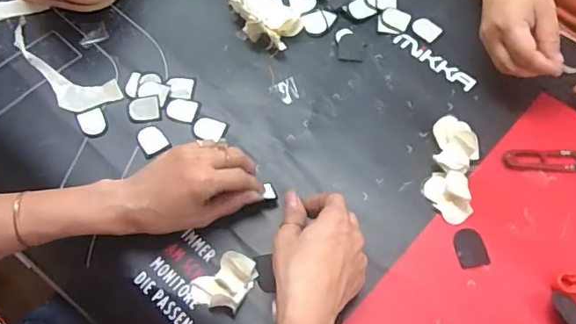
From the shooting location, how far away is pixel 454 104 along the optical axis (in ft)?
1.830

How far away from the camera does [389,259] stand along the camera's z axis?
0.480 meters

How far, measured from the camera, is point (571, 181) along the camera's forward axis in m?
0.516

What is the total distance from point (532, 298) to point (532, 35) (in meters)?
0.243

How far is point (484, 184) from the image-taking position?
510 millimetres

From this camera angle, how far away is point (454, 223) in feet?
1.612

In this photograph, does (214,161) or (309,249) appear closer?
(309,249)

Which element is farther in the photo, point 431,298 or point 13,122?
point 13,122

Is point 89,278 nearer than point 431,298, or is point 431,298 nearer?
point 431,298

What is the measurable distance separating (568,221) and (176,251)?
0.365m

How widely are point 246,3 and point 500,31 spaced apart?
0.869 feet

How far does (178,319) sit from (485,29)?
0.399 m

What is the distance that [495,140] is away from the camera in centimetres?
53.4

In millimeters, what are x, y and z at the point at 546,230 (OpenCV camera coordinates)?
(240, 64, 491)

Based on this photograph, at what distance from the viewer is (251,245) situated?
1.630 ft

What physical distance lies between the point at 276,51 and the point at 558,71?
284mm

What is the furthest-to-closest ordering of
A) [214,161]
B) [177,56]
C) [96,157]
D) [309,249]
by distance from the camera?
[177,56] > [96,157] > [214,161] > [309,249]

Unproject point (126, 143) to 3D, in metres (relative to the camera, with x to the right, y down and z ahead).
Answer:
(-0.161, -0.018, 0.526)

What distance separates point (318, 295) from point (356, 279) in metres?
0.050

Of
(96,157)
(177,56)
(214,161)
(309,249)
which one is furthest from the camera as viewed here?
(177,56)

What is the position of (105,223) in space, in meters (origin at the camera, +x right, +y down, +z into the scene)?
(-0.154, 0.052, 0.446)

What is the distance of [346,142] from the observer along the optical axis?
0.539 metres

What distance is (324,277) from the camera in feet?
1.301
